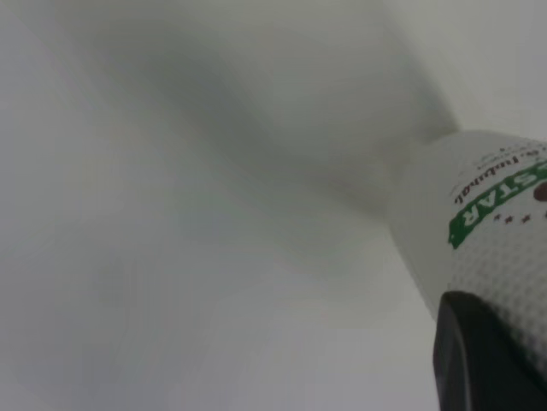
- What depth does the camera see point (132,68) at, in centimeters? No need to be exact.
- It's about 22 cm away.
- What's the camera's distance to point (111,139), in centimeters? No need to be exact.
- Point (111,139) sits about 22 cm away.
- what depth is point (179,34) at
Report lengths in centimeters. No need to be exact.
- Somewhere near 22 cm.
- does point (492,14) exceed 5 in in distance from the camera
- yes
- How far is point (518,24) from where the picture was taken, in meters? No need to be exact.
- That's 0.24 m.
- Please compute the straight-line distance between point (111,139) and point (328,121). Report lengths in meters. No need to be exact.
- About 0.09 m apart.
